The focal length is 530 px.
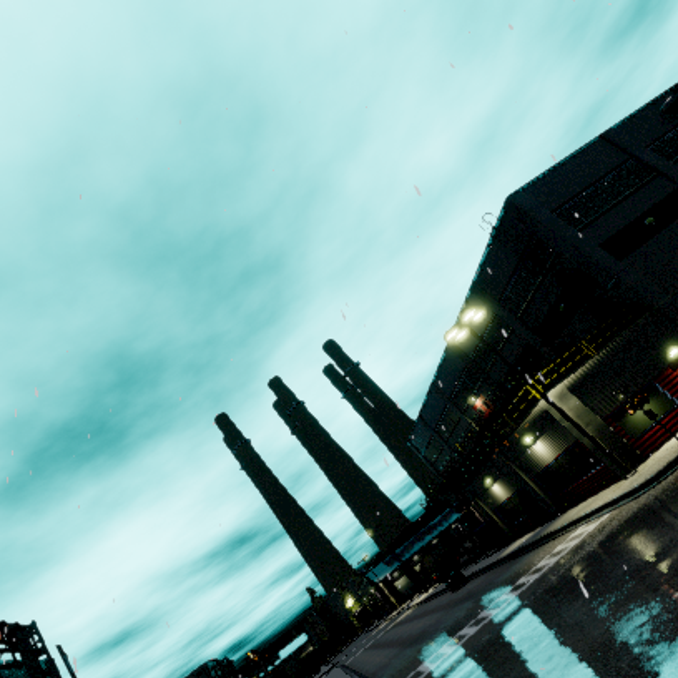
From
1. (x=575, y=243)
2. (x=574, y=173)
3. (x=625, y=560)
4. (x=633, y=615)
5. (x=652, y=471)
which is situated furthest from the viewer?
(x=574, y=173)

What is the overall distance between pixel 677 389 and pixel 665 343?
2588mm

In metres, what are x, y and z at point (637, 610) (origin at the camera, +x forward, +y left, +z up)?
(9.39, -4.98, -4.70)

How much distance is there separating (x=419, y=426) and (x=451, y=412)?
8.51 metres

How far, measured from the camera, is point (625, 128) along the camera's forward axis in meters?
37.3

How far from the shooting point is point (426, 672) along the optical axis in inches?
717

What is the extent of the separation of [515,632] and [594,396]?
15.8m

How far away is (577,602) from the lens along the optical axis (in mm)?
12612

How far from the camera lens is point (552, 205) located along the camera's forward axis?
33.8m

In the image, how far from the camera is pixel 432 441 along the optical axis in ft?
205

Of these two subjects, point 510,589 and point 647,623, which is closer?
point 647,623

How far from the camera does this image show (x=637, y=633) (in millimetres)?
8440

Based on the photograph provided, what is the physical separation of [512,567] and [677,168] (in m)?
25.0

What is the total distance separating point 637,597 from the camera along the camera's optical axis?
395 inches

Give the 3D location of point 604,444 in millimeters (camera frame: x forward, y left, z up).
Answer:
(25728, -11788, -5036)

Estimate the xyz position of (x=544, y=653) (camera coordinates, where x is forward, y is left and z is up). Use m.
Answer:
(10.75, -4.04, -6.40)

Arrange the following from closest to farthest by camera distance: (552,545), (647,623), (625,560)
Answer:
1. (647,623)
2. (625,560)
3. (552,545)

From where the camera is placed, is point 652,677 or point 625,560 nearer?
point 652,677

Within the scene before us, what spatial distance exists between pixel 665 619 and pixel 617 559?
600 centimetres

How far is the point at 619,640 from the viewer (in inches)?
342

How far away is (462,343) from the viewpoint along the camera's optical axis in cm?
4622

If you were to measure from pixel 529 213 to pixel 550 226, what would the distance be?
57.1 inches
